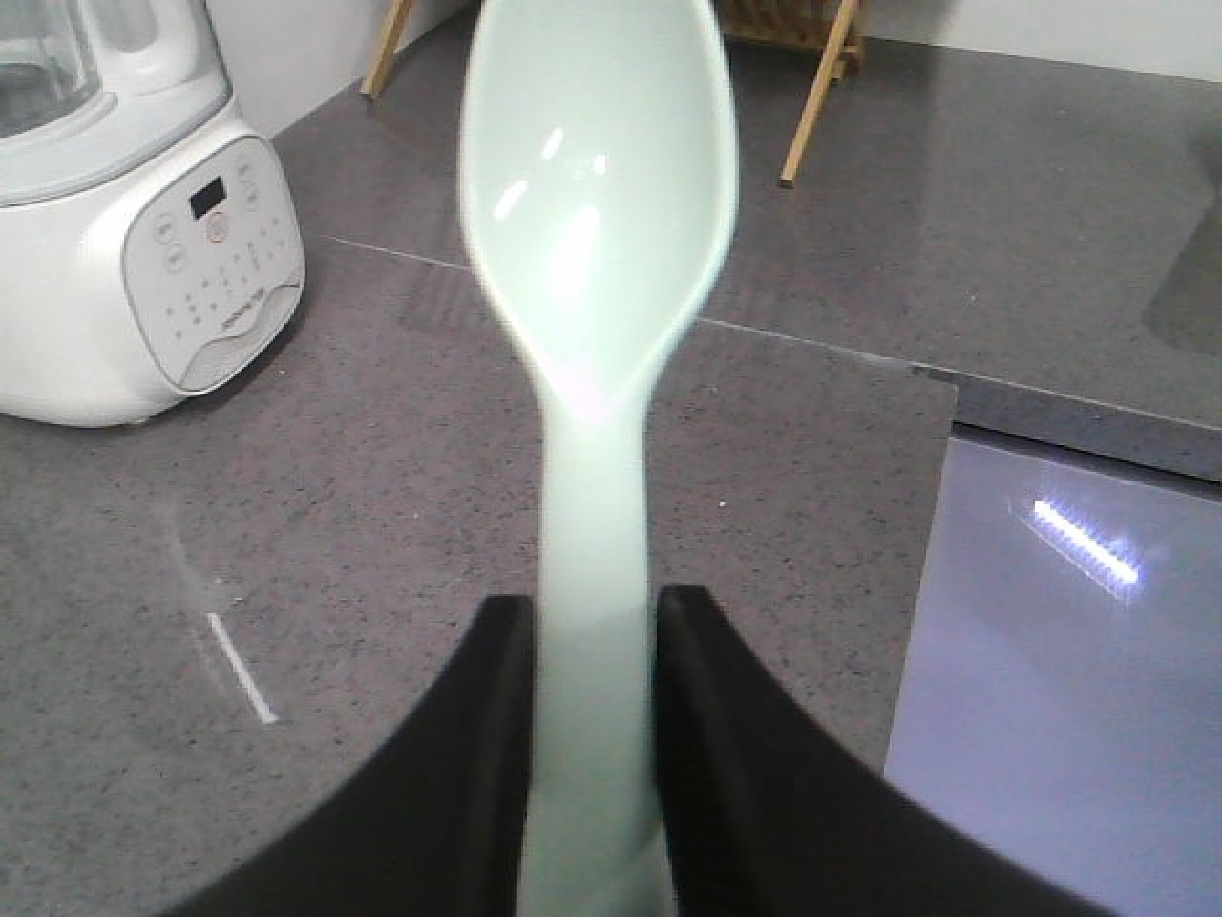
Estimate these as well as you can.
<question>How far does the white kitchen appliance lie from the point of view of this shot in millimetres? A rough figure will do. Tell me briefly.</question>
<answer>About 506mm from the camera.</answer>
